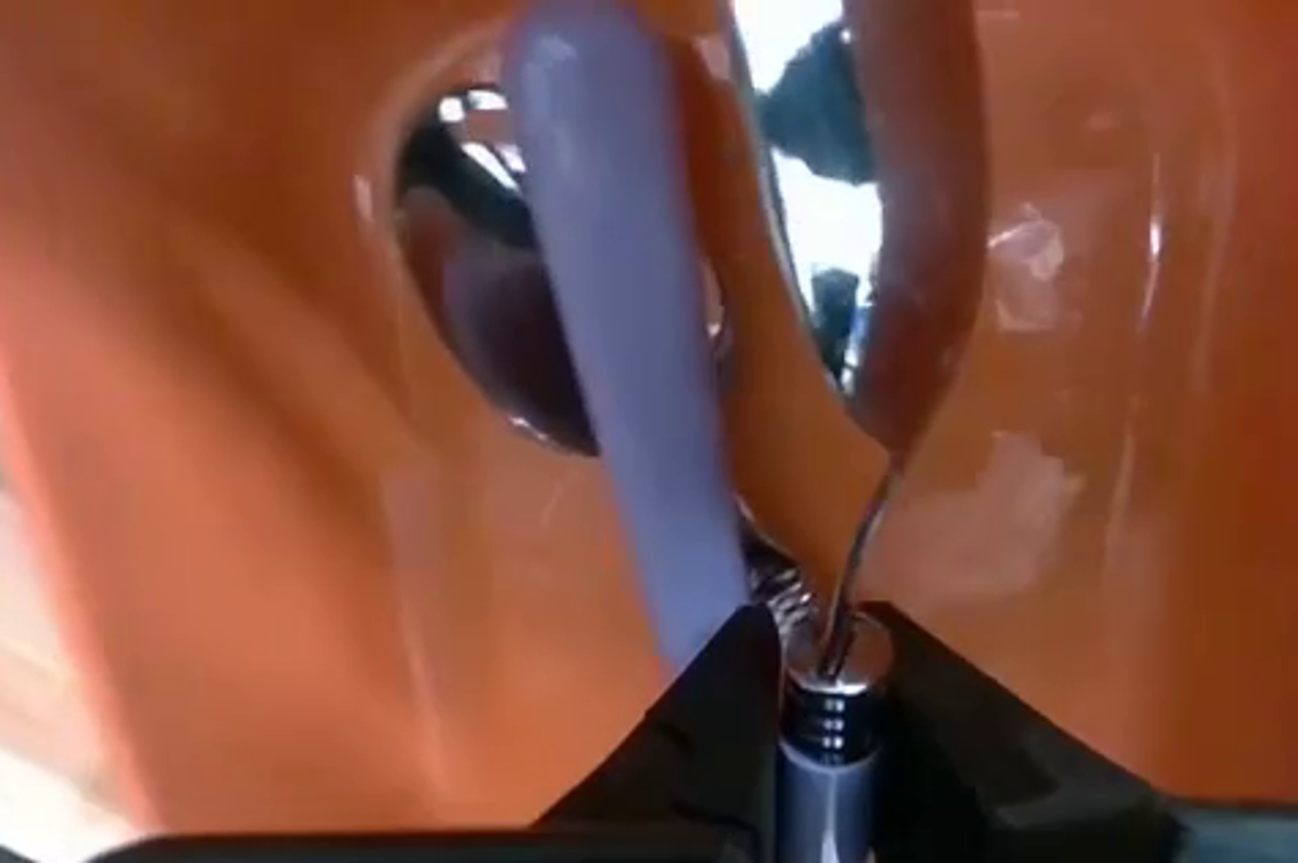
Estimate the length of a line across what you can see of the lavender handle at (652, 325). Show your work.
Physical span ≈ 1.7 cm
Endpoints: (569, 344), (702, 315)
Span in the image = √((702 - 569)² + (344 - 315)²) = 136 px
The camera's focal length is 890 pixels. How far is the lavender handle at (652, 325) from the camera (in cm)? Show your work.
Depth = focal length × physical span / span in the image = 890 × 1.7 / 136 = 11.1 cm
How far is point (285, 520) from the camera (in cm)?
14.3
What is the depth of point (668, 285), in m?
0.108
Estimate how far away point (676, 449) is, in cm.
11.5
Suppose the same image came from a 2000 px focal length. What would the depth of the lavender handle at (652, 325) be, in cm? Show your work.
Depth = focal length × physical span / span in the image = 2000 × 1.7 / 136 = 25.0 cm
